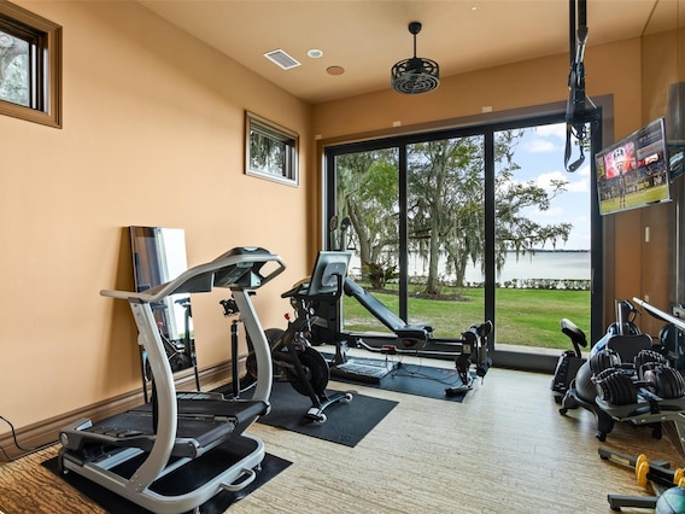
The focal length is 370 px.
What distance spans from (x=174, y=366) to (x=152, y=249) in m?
1.11

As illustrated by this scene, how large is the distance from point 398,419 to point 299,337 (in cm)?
111

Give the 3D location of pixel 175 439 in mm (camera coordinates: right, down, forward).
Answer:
(-909, 1001, 2056)

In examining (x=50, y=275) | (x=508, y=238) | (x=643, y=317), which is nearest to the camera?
(x=50, y=275)

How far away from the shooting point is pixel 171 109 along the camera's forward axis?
373 centimetres

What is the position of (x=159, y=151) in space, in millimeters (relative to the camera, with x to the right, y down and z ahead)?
(-1746, -1015, 3616)

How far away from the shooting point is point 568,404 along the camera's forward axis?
3111mm

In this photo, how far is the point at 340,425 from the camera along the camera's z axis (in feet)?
9.77

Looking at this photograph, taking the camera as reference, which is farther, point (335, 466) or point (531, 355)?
point (531, 355)

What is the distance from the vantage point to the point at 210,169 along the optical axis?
413 centimetres

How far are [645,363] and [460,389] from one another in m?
1.74

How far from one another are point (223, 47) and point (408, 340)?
12.6 ft

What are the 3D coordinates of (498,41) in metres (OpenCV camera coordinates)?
(1.69, -2.32, 3.88)

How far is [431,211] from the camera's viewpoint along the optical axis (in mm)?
5024

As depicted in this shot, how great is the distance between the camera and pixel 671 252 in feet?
10.4

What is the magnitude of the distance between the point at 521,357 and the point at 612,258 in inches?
59.2

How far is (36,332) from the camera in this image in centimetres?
276

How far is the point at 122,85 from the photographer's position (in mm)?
3314

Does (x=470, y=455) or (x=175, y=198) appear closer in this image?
(x=470, y=455)

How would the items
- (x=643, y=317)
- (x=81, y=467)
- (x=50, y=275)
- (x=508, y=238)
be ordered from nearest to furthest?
(x=81, y=467) → (x=50, y=275) → (x=643, y=317) → (x=508, y=238)

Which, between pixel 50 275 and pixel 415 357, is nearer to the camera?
pixel 50 275

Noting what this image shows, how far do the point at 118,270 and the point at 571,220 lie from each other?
4.78m

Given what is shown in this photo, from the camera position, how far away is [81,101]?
303 cm
